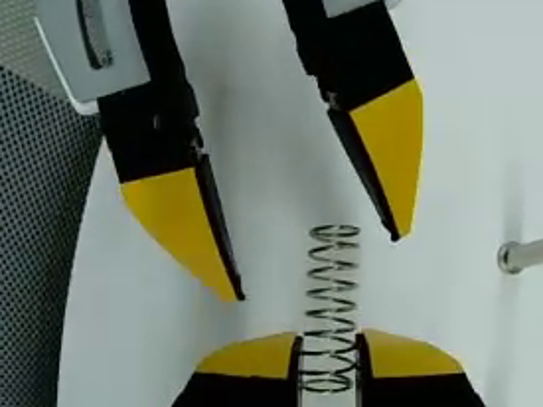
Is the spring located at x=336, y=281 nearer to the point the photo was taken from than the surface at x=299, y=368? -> nope
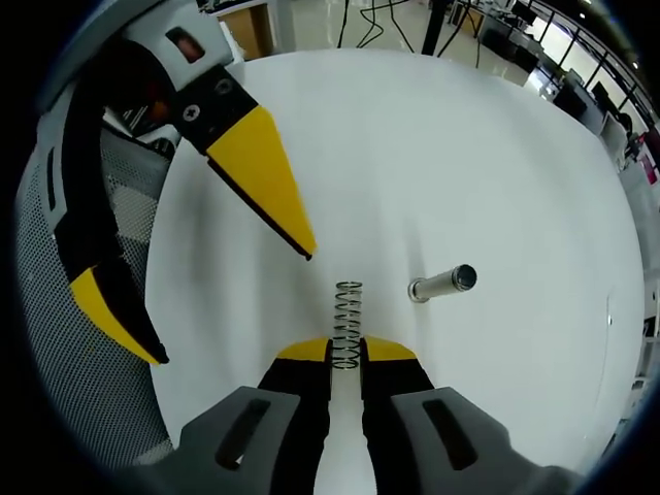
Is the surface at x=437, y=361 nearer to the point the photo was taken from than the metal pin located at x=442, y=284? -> nope
